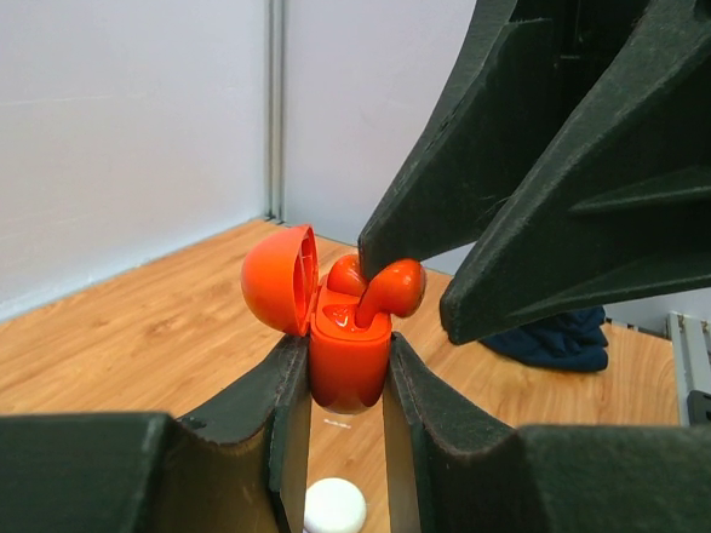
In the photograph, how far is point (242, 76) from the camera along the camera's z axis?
829 millimetres

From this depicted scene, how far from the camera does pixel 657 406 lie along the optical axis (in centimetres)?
50.4

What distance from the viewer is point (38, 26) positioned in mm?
529

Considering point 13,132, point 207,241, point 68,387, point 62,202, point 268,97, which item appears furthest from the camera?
point 268,97

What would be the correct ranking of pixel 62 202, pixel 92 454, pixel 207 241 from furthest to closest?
pixel 207 241, pixel 62 202, pixel 92 454

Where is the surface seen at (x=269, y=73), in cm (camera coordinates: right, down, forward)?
(-15.9, -35.6, 87.8)

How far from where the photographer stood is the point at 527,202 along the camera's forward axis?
95 millimetres

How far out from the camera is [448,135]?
12.6 centimetres

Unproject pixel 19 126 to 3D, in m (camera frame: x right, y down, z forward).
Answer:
(-0.387, -0.161, 0.539)

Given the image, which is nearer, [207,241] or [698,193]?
[698,193]

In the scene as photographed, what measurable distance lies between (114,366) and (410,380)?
1.586 ft

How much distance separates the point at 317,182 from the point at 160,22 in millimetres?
382

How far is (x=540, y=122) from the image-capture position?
140mm

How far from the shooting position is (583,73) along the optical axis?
0.455 feet

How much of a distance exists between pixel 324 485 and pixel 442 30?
0.663m

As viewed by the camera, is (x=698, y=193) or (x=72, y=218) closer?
(x=698, y=193)

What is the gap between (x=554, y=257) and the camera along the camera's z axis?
0.099 m

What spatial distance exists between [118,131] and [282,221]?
40.3cm

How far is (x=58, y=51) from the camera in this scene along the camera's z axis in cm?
55.5

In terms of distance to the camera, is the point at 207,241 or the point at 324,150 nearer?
the point at 207,241

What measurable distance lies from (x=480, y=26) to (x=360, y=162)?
750mm

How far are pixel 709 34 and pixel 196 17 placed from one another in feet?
2.527

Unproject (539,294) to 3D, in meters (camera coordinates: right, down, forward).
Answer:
(0.040, 0.006, 0.102)
